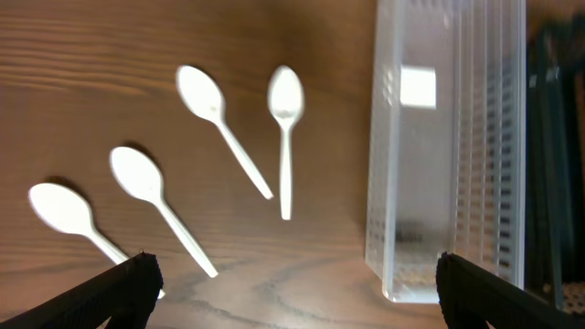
- The container @ (445, 188): nearer than 0.2 m to the end effector's fingertips?
- no
- The white plastic spoon @ (61, 208), left of the hand or right of it?
- left
- After a 0.1 m push forward along its pointing axis, is the end effector still shy of the white plastic spoon @ (61, 208)?
- yes
